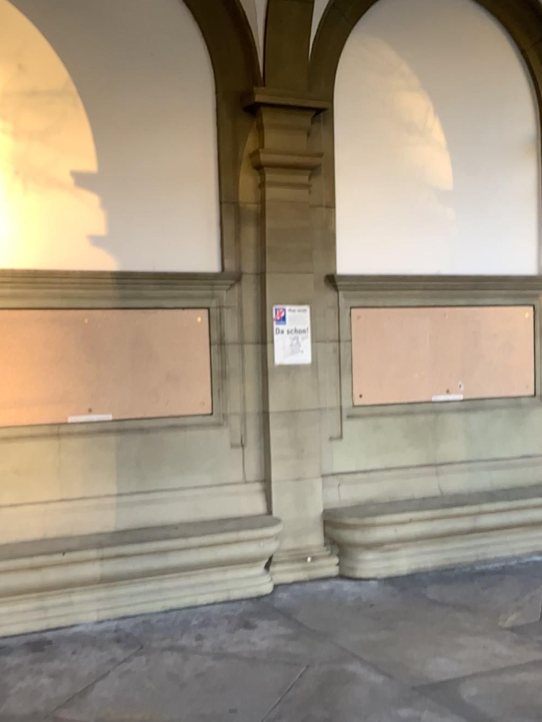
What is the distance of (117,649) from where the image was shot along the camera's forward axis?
488cm

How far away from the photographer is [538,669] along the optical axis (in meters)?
4.40

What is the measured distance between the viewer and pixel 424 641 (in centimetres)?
492

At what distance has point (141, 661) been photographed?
4.66 m

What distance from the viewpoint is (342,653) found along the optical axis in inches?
187
